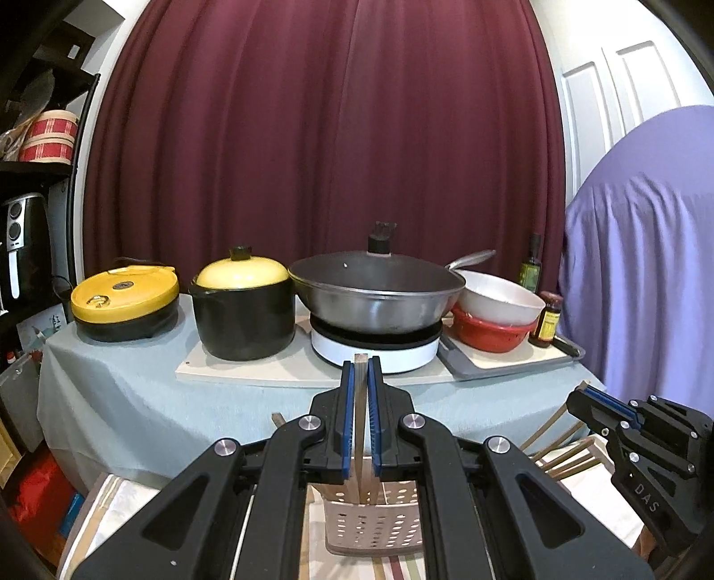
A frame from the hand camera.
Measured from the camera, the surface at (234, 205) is seventy-seven centimetres away.
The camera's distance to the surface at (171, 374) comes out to forty centimetres.
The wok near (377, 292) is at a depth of thirty-eight centimetres.
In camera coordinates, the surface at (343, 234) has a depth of eighty-two centimetres.
